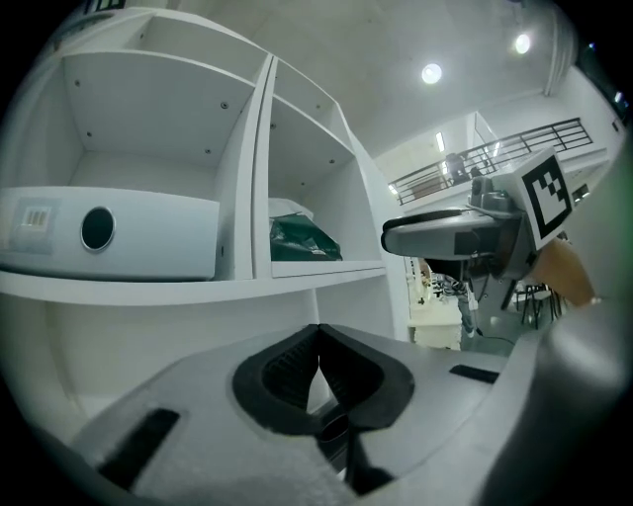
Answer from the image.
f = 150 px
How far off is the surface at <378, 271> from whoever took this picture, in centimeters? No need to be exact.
28 cm
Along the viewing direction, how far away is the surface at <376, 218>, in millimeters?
334 mm
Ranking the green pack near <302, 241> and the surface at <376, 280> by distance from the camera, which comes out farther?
The surface at <376, 280>
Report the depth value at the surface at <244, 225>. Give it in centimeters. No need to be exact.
12 cm
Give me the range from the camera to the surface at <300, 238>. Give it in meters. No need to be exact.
0.20 m
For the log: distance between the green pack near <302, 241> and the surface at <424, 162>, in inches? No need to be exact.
181 in
